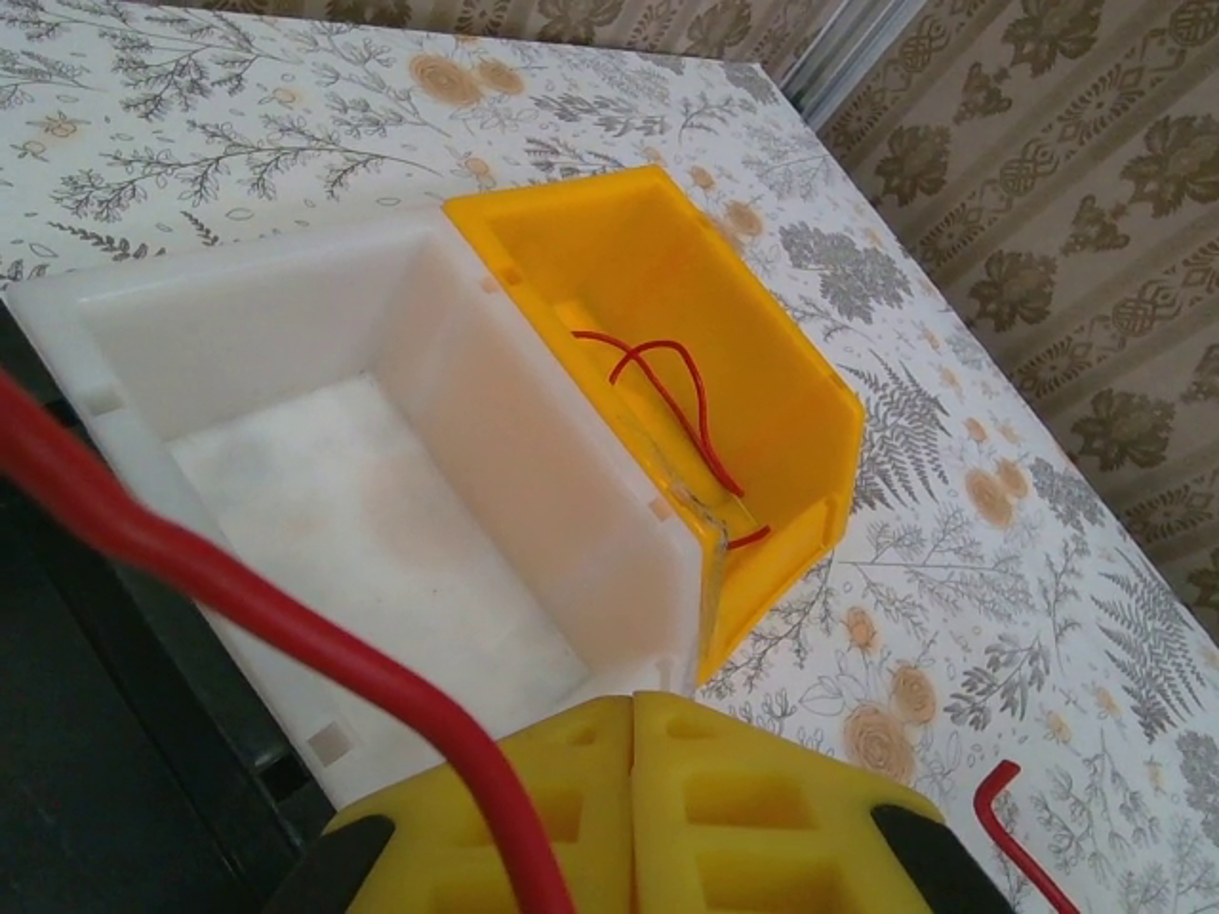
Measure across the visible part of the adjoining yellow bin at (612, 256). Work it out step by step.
Physical size ~ 18.0 cm
Edge pixels: (583, 179), (799, 577)
Size in the image = sqrt((799 - 583)**2 + (577 - 179)**2) = 453 px
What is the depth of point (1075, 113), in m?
0.547
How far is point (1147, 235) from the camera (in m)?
0.534
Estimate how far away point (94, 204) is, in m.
0.267
